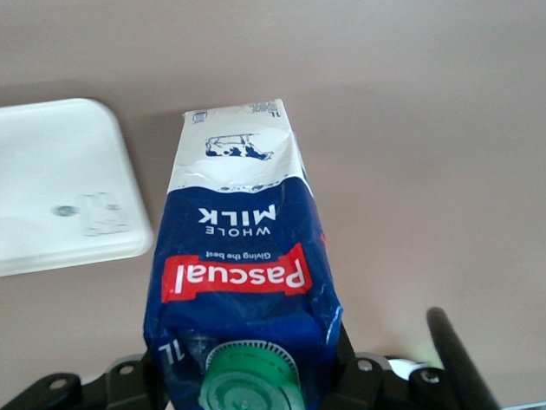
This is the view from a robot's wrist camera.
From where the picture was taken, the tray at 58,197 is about 44.1 centimetres away.
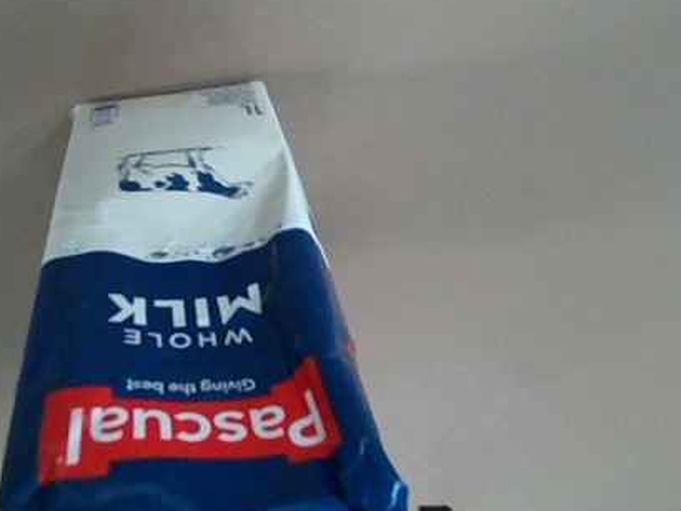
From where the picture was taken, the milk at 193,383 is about 12.8 centimetres away.
